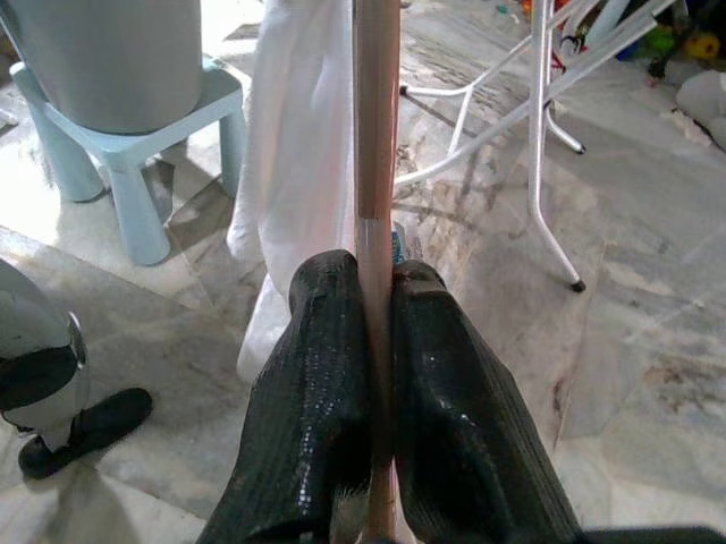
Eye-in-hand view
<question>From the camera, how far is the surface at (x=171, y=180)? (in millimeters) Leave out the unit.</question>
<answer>1075</answer>
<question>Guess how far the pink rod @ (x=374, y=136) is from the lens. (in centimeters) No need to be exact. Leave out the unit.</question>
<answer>7</answer>
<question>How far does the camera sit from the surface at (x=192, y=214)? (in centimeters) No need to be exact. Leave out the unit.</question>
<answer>104</answer>
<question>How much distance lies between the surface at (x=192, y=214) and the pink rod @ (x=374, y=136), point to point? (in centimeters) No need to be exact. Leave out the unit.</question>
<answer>104</answer>
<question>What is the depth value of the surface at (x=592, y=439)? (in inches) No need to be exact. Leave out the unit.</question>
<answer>35</answer>
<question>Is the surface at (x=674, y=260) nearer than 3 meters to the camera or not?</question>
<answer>Yes.</answer>
